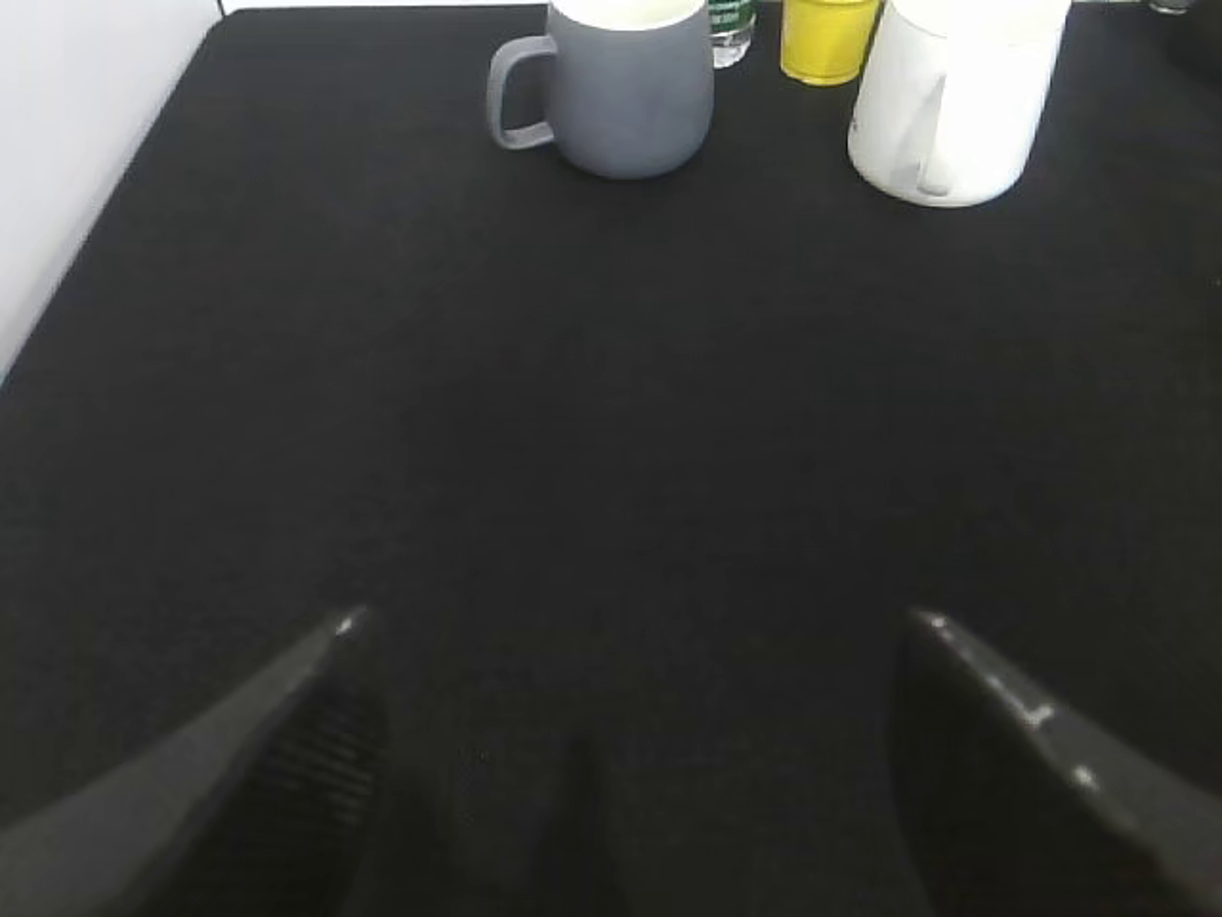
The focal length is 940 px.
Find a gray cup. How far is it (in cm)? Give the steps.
Position in the image: (631, 81)
Edge pixels: (487, 88), (713, 88)
Size in the image = 713 - 487 = 226 px
True size: about 11.5 cm
Distance from the camera = focal length * true size / size in the image = 940 * 11.5 / 226 = 47.8 cm
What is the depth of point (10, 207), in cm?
44.6
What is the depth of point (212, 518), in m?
0.349
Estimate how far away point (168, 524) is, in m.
0.348
